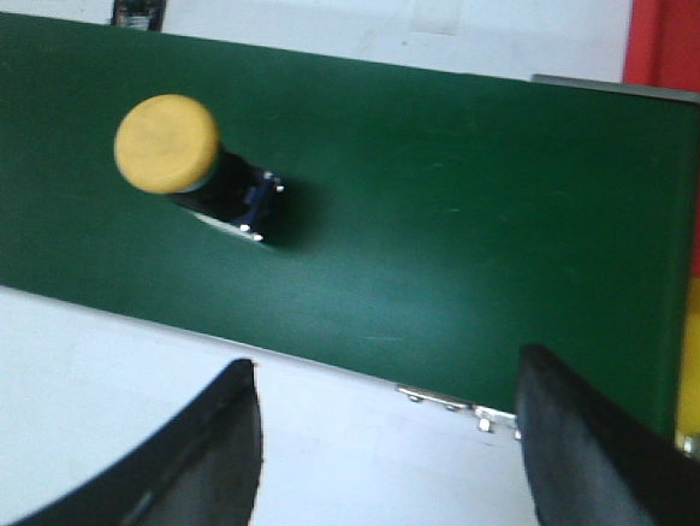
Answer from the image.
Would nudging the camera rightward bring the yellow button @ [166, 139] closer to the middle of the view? no
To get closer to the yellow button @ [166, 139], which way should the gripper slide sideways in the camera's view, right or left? left
